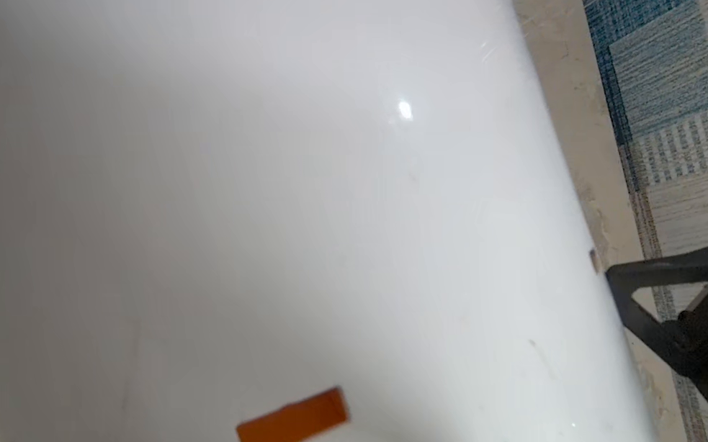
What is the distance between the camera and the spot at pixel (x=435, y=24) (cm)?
Approximately 12.0 cm.

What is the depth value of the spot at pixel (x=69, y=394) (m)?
Approximately 0.090 m.

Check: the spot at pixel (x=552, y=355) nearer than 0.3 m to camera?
Yes.

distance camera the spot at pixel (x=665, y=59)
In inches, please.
Approximately 26.1 in.

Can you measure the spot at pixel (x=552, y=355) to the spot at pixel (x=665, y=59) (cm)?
Approximately 68.9 cm.

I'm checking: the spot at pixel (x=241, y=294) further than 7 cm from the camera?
Yes.

